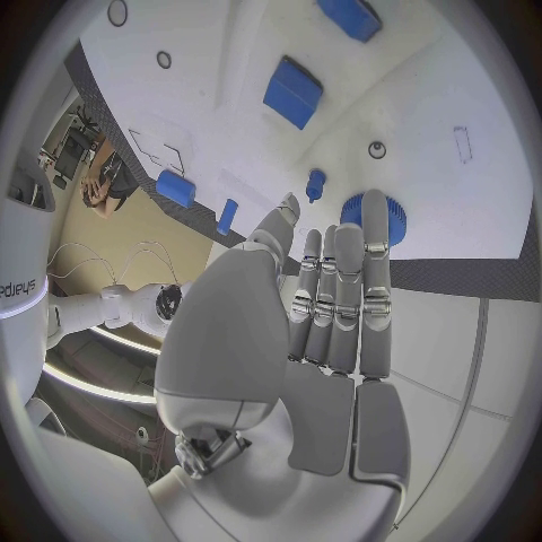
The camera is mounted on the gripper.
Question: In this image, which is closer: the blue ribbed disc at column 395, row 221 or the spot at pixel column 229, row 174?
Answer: The blue ribbed disc at column 395, row 221.

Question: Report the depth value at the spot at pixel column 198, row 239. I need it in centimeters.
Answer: 152.7cm.

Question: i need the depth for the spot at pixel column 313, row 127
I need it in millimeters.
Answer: 72mm.

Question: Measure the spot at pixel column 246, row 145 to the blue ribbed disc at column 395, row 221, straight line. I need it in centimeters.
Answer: 12.9cm.

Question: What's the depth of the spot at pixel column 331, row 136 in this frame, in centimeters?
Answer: 7.7cm.

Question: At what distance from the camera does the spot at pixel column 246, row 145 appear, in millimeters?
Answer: 108mm.

